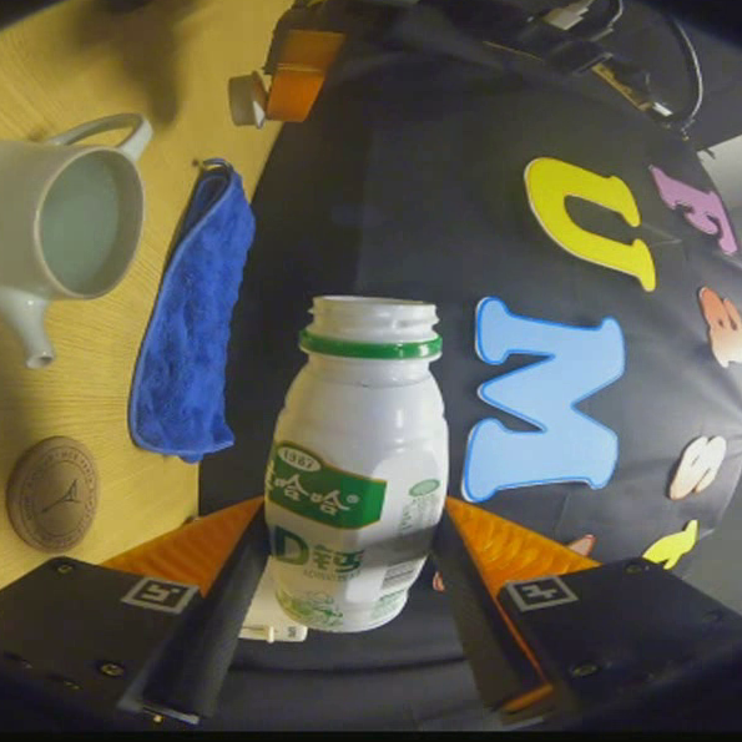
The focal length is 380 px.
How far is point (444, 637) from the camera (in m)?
0.49
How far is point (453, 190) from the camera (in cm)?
48.7
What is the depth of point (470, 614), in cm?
7.8
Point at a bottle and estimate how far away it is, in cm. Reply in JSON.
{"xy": [358, 460], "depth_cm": 9.9}
